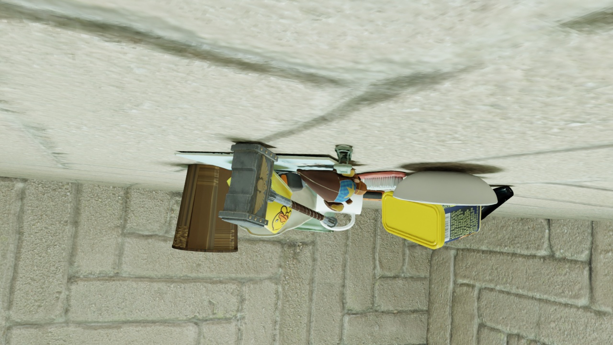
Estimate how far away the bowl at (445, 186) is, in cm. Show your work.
Endpoints: (393, 192), (496, 196)
Actual size: about 15.5 cm
Size in pixels = sqrt((496 - 393)^2 + (196 - 192)^2) = 103 px
Focal length: about 440 px
Distance = focal length * actual size / size in pixels = 440 * 15.5 / 103 = 66.2 cm
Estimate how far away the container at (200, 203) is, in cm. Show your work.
Endpoints: (204, 164), (204, 251)
Actual size: about 17.8 cm
Size in pixels = 251 - 164 = 87 px
Distance = focal length * actual size / size in pixels = 440 * 17.8 / 87 = 90.0 cm
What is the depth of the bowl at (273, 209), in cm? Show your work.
Endpoints: (231, 177), (277, 233)
Actual size: about 11.8 cm
Size in pixels = sqrt((277 - 231)^2 + (233 - 177)^2) = 72 px
Distance = focal length * actual size / size in pixels = 440 * 11.8 / 72 = 72.1 cm
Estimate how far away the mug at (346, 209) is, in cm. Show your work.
Endpoints: (315, 209), (361, 209)
Actual size: about 9.5 cm
Size in pixels = 361 - 315 = 46 px
Distance = focal length * actual size / size in pixels = 440 * 9.5 / 46 = 90.9 cm
